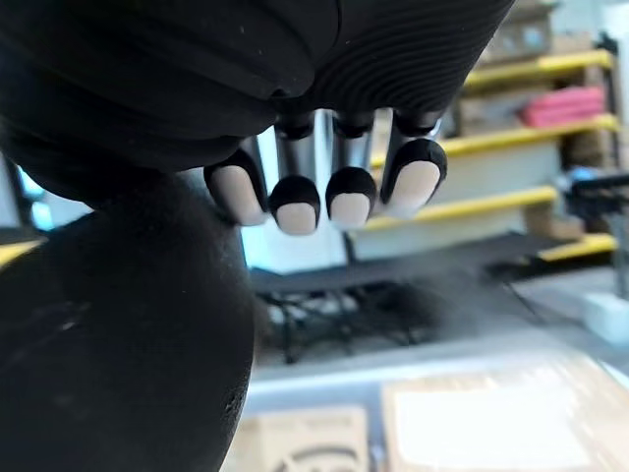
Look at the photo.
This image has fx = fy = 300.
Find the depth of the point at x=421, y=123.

0.105 m

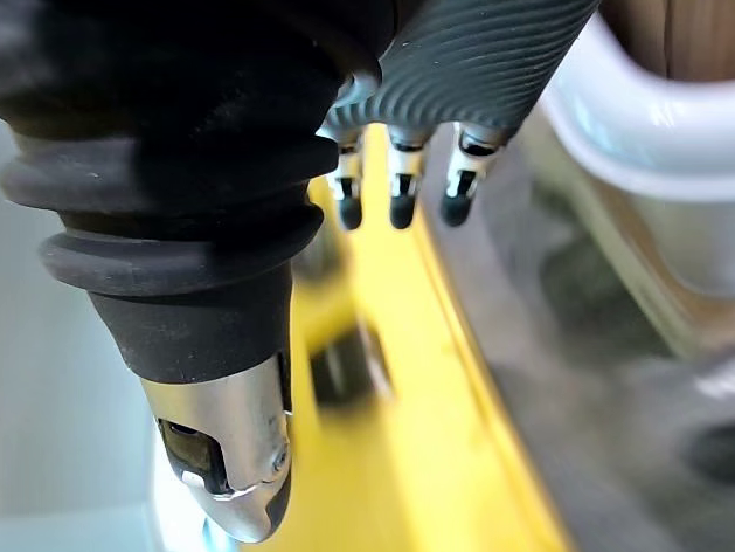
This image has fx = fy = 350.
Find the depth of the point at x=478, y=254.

0.656 m

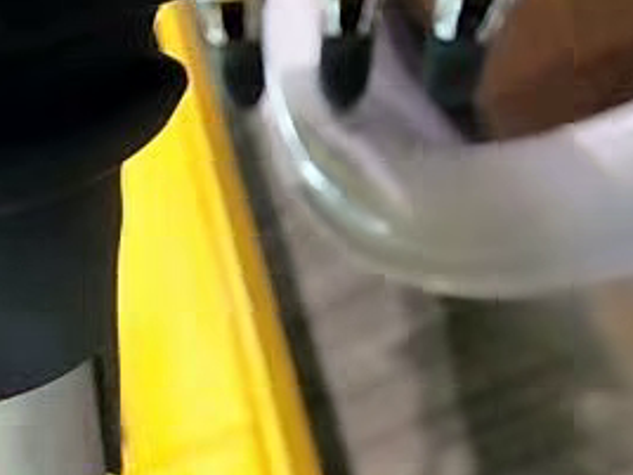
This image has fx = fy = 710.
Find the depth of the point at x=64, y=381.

0.069 m

